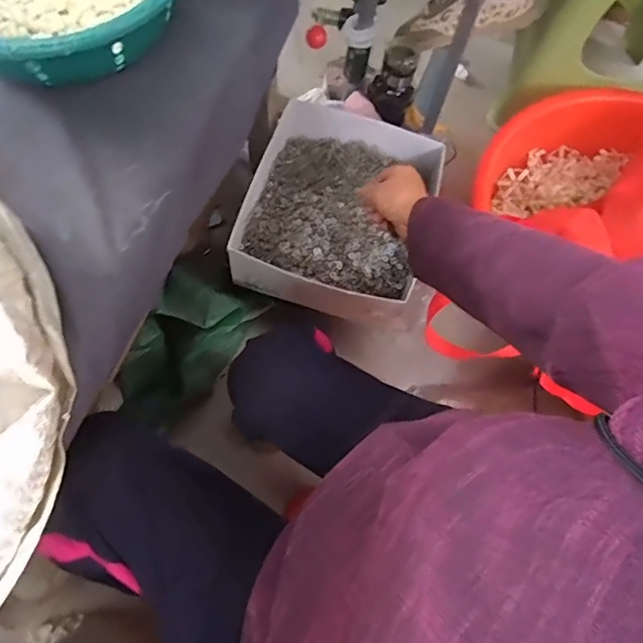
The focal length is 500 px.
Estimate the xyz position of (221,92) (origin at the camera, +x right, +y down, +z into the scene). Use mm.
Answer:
(-101, -230, 493)

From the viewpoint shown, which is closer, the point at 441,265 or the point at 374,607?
the point at 374,607

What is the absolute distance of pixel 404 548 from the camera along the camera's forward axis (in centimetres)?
26.6

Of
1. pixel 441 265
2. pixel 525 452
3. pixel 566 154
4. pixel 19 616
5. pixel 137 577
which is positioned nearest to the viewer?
pixel 525 452

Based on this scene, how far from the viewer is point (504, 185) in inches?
38.71

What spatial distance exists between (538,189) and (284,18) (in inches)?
24.05

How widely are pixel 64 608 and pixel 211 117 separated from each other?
72.9 centimetres

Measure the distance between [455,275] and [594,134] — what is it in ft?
2.475

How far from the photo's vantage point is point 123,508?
1.405ft

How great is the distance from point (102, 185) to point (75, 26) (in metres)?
0.180

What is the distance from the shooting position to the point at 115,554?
16.89 inches

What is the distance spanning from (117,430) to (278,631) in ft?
0.734

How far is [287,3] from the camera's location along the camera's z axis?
0.552 meters

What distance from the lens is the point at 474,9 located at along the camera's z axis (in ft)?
1.978

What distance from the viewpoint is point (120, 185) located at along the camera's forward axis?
0.423 metres

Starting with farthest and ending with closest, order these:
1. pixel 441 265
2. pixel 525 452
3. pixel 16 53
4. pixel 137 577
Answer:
1. pixel 441 265
2. pixel 137 577
3. pixel 16 53
4. pixel 525 452

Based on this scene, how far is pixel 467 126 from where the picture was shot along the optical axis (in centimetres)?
106.7

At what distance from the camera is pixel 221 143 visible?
0.516 meters

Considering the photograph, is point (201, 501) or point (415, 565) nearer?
point (415, 565)

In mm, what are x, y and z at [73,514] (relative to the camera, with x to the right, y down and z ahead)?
(-205, 159, 421)

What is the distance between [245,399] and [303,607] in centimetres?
20.3

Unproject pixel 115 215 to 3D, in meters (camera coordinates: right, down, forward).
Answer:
(-0.172, -0.089, 0.412)

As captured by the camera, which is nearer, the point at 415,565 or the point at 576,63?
the point at 415,565
